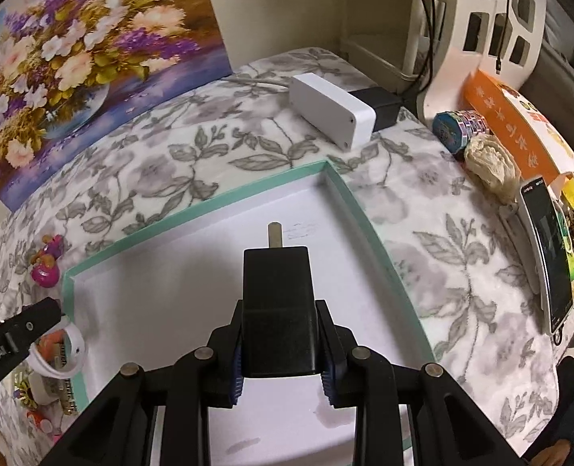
I want to know how far the white box seen at (330, 107) is from the camera. Answer in cm. No need to be exact.
=> 22 cm
Straight-line distance, the black plug adapter seen at (278, 309) to the white box seen at (330, 107) (cm)? No need to be exact.
=> 21 cm
Give the 3D distance separating the point at (132, 246) and the point at (296, 407). Answer in cm. No need to be exact.
=> 20 cm
How far are the point at (427, 180) and the point at (474, 275) from each other (cm)? No need to be exact.
=> 11 cm
The point at (427, 180) is less than 10 cm from camera, true? (Y/N)
=> N
Depth estimate for the black plug adapter seen at (278, 309), please. Answer in cm. No need to be exact.
=> 9 cm
